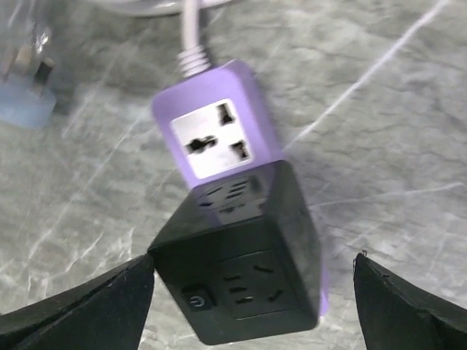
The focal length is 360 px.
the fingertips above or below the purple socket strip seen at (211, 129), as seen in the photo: below
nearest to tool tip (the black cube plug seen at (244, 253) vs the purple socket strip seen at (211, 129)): the black cube plug
